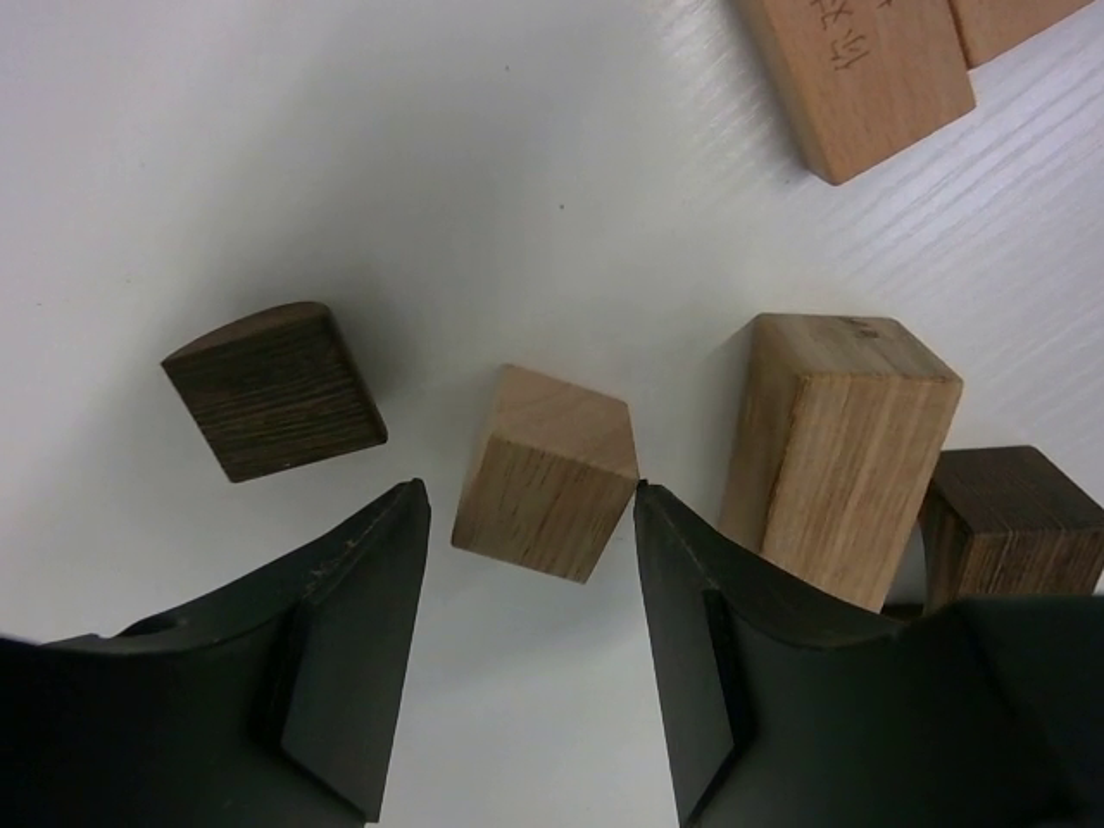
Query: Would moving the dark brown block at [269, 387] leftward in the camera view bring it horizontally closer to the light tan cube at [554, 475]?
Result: no
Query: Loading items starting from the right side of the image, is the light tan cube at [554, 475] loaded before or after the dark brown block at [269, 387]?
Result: before
